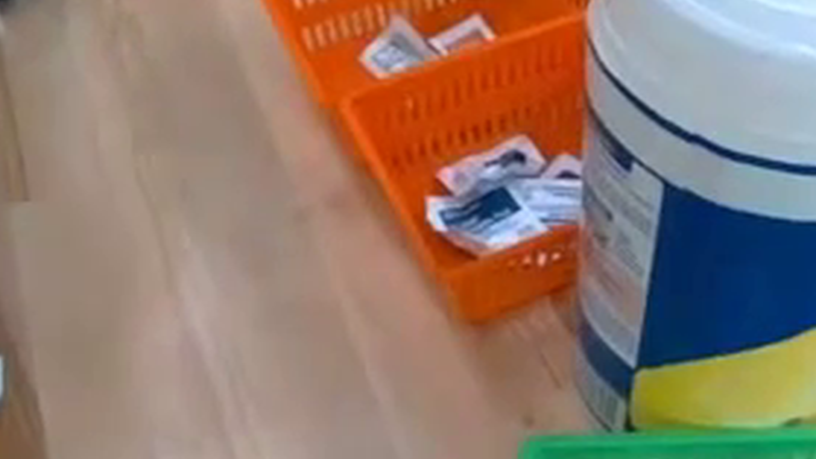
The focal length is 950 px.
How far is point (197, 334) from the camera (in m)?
0.420
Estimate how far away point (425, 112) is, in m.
0.435
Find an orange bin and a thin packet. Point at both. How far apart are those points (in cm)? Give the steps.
Orange bin: at (495, 92), depth ≈ 44.4 cm
Thin packet: at (507, 162), depth ≈ 45.0 cm
Offset across the image ≈ 3.2 cm
Depth offset = 45.0 − 44.4 = 0.6 cm
Distance = √(offset across the image² + depth offset²) = √(3.2² + 0.6²) = 3.3 cm
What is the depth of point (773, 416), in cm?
31.6
